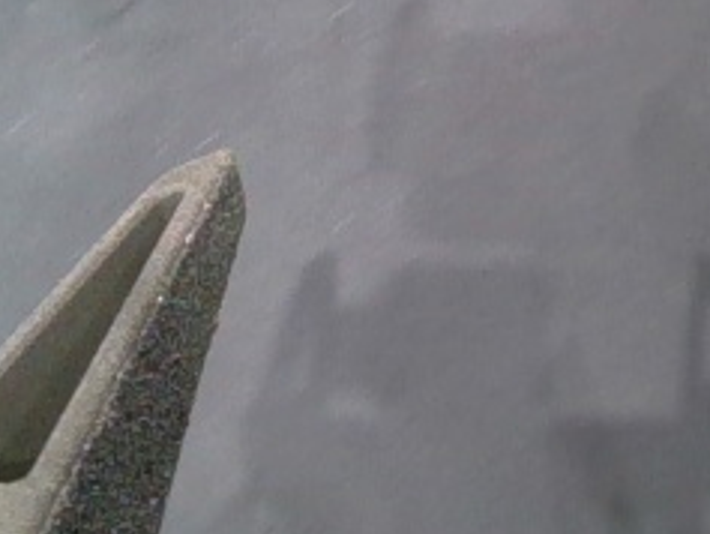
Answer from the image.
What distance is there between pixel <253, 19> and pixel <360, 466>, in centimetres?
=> 12.1
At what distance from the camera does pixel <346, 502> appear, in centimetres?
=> 26.1
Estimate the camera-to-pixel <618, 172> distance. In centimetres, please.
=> 25.4
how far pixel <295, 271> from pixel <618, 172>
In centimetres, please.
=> 9.0
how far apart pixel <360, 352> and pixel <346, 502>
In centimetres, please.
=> 3.9
